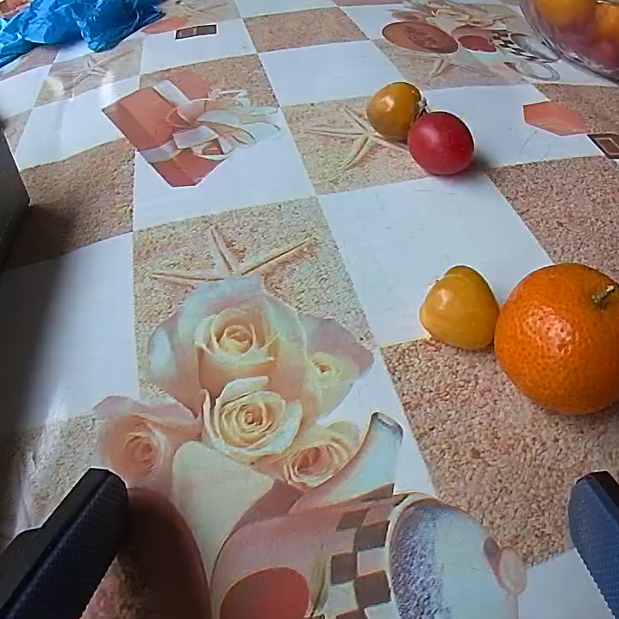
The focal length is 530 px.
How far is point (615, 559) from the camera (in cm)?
8.3
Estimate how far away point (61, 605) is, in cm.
7.3
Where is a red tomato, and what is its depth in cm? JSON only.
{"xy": [440, 140], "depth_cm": 17.4}
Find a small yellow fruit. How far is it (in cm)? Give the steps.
Location: (460, 307)
Opposite edges: (450, 344), (471, 268)
Size in the image = sqrt((471 - 450)^2 + (344 - 268)^2) = 79 px
True size ≈ 2.0 cm
Distance = focal length * true size / size in the image = 530 * 2.0 / 79 = 13.4 cm
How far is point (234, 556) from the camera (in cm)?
10.5
